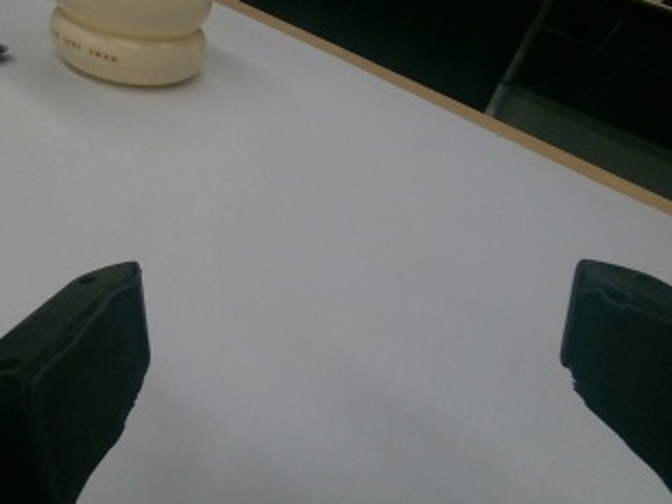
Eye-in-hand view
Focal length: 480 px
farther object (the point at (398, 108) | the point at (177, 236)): The point at (398, 108).
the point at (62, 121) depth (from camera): 25.9 cm.
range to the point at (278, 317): 19.5 cm.
